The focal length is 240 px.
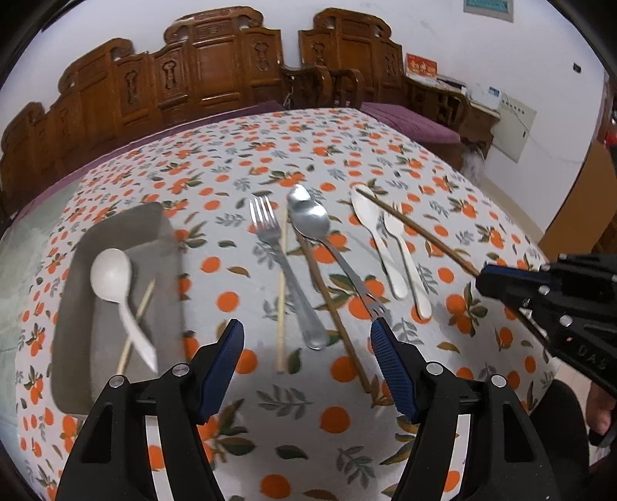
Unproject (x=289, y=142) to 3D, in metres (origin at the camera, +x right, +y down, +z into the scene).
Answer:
(-0.036, -0.237, 0.424)

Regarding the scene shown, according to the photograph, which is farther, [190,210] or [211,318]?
[190,210]

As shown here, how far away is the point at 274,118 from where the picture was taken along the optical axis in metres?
0.534

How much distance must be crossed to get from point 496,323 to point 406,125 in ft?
3.053

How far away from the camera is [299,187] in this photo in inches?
11.01

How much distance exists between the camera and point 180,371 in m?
0.070

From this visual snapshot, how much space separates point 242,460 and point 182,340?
0.352 ft

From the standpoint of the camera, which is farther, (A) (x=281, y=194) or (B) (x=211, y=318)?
(A) (x=281, y=194)

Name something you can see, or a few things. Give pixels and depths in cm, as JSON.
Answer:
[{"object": "white soup spoon", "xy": [112, 276], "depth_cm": 18.6}]

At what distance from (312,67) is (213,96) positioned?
0.601m

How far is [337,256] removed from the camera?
0.233m

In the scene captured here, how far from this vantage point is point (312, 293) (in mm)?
209

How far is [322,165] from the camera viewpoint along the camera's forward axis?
361 millimetres

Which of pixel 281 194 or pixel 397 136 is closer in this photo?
pixel 281 194

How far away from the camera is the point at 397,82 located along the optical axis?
1.133 metres

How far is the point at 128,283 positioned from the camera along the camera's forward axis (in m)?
0.188

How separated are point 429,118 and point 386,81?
1.225ft

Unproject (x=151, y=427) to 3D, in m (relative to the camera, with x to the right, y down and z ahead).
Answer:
(-0.123, 0.130, 0.121)
